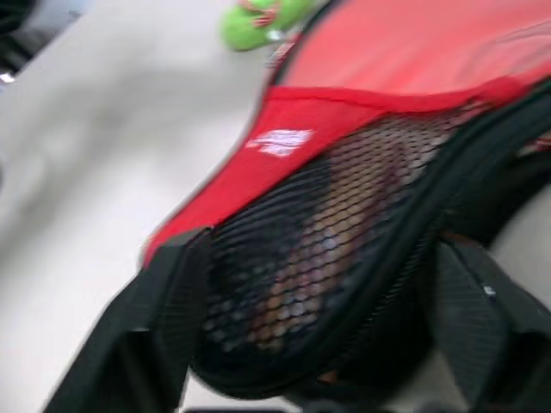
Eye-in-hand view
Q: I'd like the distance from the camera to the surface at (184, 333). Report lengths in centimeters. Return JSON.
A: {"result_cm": 7.5}
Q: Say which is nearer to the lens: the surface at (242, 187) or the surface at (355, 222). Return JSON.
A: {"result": "surface at (355, 222)"}
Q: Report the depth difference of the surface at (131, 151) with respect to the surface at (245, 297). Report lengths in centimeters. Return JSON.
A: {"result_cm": 17.9}
